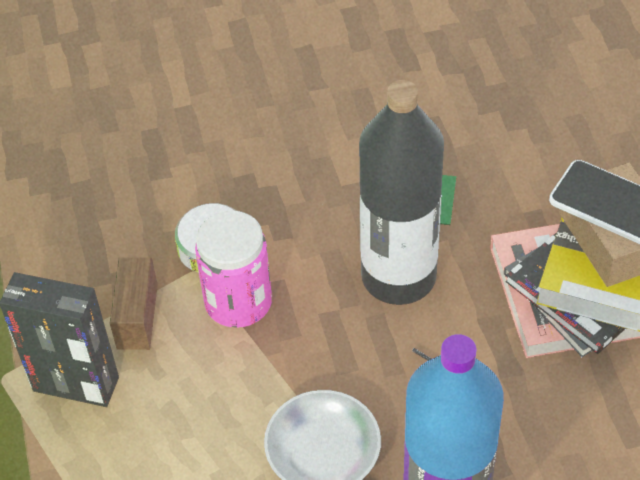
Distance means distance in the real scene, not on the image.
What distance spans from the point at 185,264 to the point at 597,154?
1.728 feet

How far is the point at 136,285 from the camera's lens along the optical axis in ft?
5.152

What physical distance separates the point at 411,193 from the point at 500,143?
33.8 cm

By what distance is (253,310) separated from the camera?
157.5 cm

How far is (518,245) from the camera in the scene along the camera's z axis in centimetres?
162.4

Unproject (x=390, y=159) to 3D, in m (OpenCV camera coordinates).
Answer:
(0.071, -0.081, 1.420)

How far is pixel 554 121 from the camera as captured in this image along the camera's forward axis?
1.771m

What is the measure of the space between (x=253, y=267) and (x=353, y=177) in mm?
261

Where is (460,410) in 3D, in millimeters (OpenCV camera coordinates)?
(123, 149, 1229)

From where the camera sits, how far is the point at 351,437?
4.934ft

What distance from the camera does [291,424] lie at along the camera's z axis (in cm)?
151.0

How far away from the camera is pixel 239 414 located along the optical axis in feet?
5.021

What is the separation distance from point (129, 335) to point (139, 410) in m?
0.085

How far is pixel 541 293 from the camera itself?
1.525 m

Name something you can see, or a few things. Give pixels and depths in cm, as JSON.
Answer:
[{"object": "bottle", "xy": [400, 198], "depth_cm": 145.4}, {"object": "box", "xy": [60, 338], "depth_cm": 144.3}]

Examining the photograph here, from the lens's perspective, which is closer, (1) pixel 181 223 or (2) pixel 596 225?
(2) pixel 596 225

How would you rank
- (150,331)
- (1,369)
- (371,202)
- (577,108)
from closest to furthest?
(371,202), (150,331), (577,108), (1,369)

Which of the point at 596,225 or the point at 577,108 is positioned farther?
the point at 577,108
